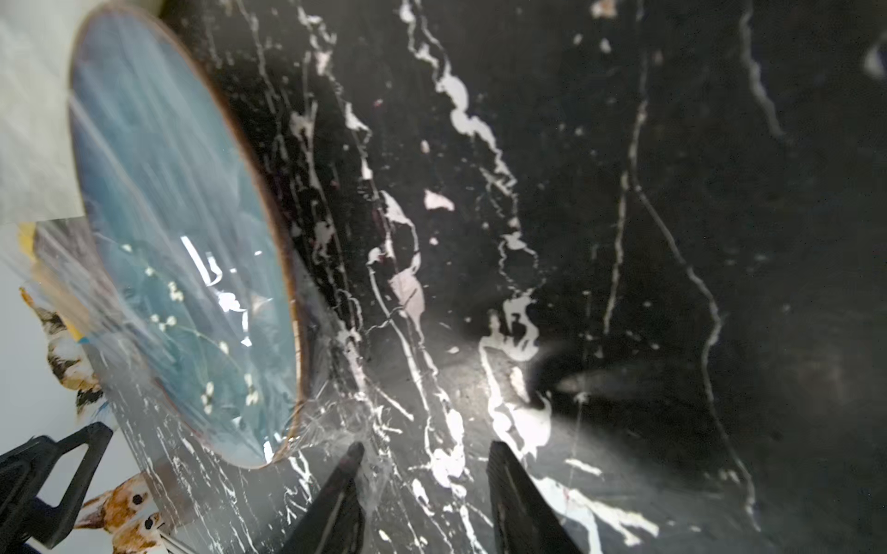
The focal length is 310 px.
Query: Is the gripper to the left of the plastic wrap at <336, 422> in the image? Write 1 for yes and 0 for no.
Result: 0
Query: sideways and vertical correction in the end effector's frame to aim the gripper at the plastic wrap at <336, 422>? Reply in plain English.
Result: To center the plastic wrap at <336, 422> on the tool axis, the gripper moves 5.2 centimeters left and 5.0 centimeters down.
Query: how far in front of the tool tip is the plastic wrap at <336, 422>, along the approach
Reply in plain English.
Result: The gripper's remaining advance to be level with the plastic wrap at <336, 422> is 5.5 centimeters.
